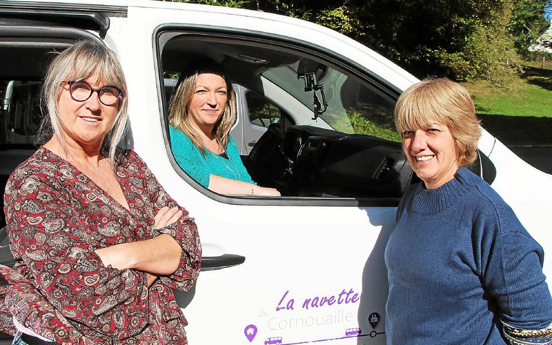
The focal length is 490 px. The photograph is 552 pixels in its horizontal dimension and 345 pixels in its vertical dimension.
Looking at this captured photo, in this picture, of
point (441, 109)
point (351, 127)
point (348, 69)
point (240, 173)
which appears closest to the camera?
point (441, 109)

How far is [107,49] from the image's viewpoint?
1.44 m

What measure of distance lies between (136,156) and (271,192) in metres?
0.70

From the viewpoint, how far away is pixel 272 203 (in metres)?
1.72

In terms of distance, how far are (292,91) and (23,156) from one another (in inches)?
86.8

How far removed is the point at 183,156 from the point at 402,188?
0.92 m

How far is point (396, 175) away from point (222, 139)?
0.94 m

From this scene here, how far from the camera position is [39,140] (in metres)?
1.59

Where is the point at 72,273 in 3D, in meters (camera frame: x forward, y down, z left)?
(1.21, 0.25, 0.50)

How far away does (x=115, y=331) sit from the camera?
4.20ft

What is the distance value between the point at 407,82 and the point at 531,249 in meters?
0.79

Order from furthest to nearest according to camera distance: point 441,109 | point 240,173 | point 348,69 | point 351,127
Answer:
point 351,127 > point 240,173 > point 348,69 > point 441,109

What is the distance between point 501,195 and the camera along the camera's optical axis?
1.91m

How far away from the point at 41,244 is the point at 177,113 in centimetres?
114

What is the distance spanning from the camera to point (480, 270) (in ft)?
4.50

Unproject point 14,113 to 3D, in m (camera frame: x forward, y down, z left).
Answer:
(3.88, -0.47, 2.08)

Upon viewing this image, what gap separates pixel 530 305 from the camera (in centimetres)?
130

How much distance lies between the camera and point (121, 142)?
1.68 m

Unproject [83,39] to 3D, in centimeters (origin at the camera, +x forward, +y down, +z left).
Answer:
(158, -43, 62)

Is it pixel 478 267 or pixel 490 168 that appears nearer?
pixel 478 267

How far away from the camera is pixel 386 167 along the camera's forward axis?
85.8 inches

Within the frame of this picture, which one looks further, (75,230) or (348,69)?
(348,69)

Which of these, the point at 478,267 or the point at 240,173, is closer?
the point at 478,267
